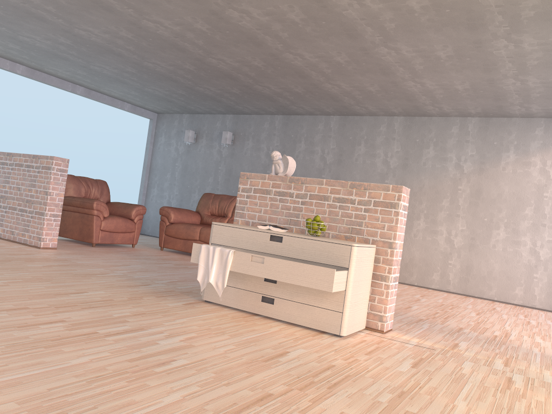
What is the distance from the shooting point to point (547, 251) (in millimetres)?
6091

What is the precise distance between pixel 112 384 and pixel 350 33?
3655mm

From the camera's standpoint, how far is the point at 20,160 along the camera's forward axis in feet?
18.7

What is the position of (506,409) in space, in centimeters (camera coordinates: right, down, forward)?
(103, 90, 213)

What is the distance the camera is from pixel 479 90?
5.47 meters

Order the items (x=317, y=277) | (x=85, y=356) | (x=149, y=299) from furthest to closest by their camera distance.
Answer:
(x=149, y=299) > (x=317, y=277) > (x=85, y=356)

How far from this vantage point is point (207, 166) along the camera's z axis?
895cm

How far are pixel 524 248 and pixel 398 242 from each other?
3.64m

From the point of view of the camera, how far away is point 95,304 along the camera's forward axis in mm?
3076

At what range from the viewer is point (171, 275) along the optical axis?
4727mm

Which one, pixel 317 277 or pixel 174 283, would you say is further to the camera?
pixel 174 283

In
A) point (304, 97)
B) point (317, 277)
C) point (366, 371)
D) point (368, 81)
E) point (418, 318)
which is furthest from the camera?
point (304, 97)

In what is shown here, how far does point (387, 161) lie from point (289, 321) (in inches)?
178

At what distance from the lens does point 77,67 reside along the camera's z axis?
688cm

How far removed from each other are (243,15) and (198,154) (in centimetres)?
498

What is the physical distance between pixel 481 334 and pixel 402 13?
2.66 meters

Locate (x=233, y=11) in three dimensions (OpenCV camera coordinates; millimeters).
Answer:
(-380, -1734, 4242)

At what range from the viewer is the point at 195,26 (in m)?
4.72

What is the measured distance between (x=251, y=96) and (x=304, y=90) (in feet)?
3.52

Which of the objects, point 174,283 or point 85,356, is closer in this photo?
point 85,356

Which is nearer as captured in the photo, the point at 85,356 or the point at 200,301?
the point at 85,356

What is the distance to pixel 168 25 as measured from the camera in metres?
4.77

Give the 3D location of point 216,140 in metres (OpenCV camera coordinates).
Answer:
(-1.11, -1.24, 8.89)
